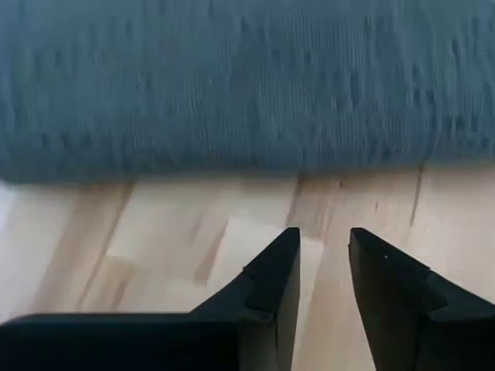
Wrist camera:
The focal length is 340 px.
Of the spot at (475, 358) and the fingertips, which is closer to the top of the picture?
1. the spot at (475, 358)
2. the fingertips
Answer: 2
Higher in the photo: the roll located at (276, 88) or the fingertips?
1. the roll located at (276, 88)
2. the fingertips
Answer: 1
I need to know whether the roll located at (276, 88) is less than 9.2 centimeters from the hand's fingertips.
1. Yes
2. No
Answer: 1
